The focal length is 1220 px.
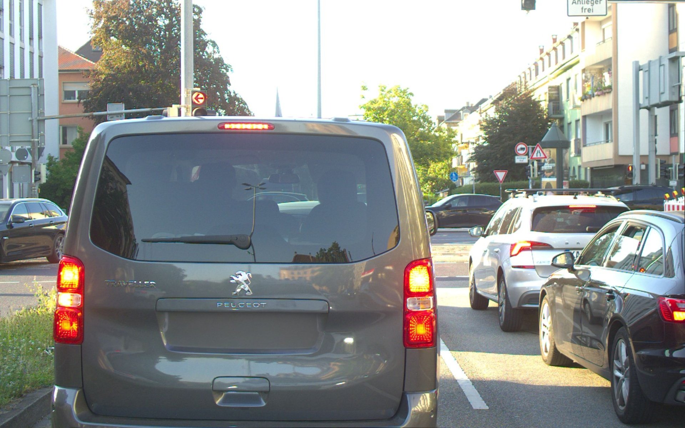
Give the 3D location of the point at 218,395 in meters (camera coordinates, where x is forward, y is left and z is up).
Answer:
(5.47, 0.54, -0.83)

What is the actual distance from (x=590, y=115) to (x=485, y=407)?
71.4 meters

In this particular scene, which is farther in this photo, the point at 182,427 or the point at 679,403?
the point at 679,403

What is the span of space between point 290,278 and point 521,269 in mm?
8030

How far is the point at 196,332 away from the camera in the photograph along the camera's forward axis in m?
5.56

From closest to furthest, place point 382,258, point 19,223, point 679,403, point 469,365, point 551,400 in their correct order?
point 382,258 < point 679,403 < point 551,400 < point 469,365 < point 19,223

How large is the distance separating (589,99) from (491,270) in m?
59.3

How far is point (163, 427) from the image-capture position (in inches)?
217

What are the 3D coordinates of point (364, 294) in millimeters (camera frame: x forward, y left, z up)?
(5493, -110, -379)

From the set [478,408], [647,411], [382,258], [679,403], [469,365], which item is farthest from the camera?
[469,365]

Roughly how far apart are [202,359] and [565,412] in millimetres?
4094

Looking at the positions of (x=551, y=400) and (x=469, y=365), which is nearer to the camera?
(x=551, y=400)

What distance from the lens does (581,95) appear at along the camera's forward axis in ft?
250

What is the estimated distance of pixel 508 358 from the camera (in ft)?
38.3

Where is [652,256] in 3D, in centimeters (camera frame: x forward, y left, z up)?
(834, -213, -32)

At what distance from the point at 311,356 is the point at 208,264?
622 mm

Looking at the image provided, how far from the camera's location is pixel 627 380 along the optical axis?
328 inches

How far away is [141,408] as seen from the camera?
549 cm

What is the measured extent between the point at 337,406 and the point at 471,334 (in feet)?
27.2

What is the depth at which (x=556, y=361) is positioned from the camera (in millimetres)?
10811

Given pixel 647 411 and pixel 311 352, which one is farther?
pixel 647 411

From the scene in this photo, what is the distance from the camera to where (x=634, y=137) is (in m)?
66.6

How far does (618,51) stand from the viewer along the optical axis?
67896 mm
